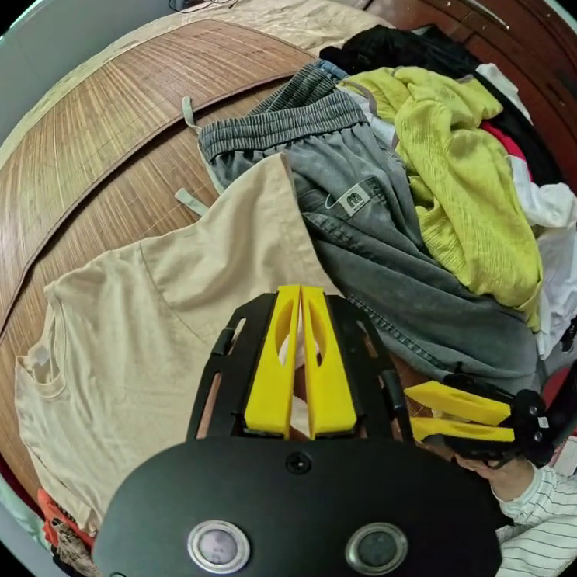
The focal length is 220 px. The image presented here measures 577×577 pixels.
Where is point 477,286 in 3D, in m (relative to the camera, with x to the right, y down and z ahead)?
(0.202, -0.004, 0.182)

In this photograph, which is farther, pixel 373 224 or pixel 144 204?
pixel 144 204

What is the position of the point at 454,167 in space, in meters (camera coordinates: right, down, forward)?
(0.183, -0.137, 0.179)

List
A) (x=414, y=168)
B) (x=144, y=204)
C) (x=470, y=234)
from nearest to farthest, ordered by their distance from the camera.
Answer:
(x=470, y=234), (x=414, y=168), (x=144, y=204)

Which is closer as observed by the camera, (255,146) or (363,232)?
(363,232)

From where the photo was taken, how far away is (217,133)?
0.778 ft

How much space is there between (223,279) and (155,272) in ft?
0.284

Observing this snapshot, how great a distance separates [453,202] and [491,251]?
0.066m

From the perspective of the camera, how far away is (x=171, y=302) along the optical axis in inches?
9.30

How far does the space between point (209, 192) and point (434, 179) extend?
0.957ft

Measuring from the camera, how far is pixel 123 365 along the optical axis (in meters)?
0.216

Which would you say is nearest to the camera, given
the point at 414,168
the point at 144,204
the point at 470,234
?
the point at 470,234

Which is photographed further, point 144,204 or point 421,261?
point 144,204

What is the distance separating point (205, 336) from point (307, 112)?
31.5cm

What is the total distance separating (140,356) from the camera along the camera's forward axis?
8.71 inches

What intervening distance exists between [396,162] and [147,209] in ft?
1.114

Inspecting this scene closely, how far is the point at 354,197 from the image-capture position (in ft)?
0.638

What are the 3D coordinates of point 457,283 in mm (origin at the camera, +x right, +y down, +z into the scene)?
(180, -6, 193)

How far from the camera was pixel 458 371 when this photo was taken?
0.211m

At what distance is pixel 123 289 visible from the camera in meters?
0.230

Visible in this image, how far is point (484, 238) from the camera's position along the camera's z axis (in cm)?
16.9

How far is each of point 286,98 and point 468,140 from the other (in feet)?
0.836

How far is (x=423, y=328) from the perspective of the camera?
21.9 centimetres
